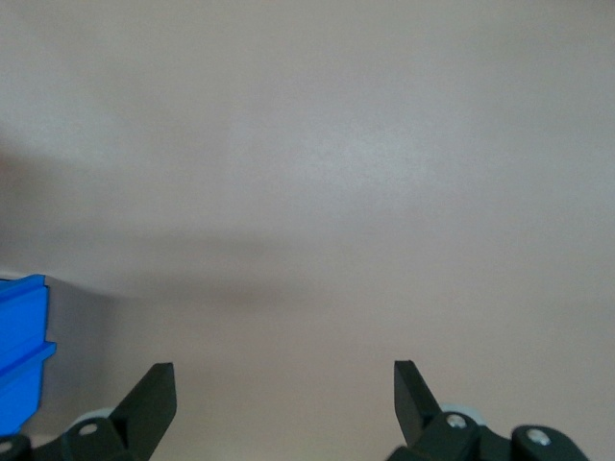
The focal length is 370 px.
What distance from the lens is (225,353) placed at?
646mm

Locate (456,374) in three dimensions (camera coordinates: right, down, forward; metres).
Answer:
(0.263, 0.254, 0.661)

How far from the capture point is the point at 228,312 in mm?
638

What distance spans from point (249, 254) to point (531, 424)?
0.600 metres

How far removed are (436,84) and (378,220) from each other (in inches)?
9.49

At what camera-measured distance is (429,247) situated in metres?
0.635

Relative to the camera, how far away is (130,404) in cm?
11.7

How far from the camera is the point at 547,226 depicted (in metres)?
0.636

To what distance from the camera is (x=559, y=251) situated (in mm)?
641

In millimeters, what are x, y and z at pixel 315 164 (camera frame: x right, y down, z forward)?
(10, -111, 614)

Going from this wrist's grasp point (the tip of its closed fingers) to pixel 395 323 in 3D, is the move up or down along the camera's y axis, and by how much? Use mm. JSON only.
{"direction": "down", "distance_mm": 99}

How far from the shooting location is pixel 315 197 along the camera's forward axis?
0.620 meters

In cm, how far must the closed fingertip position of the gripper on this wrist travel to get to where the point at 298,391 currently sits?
54.1

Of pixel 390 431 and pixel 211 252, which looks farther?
pixel 390 431

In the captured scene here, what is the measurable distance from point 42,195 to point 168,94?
10.53 inches

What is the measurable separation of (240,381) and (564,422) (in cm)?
59.6

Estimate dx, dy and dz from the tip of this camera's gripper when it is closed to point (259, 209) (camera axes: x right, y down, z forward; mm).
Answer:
(-72, -97, 456)

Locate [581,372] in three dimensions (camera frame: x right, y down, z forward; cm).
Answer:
(49.2, 25.4, 66.7)

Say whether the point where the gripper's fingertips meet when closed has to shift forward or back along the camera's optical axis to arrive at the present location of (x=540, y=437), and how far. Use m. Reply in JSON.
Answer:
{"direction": "back", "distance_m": 0.070}

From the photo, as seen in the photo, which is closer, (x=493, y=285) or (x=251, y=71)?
(x=251, y=71)

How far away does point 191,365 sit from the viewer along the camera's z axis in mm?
646

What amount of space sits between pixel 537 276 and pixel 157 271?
657mm

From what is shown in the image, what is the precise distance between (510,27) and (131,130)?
25.15 inches

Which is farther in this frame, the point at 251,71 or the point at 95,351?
the point at 95,351

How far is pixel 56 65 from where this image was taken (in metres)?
0.586
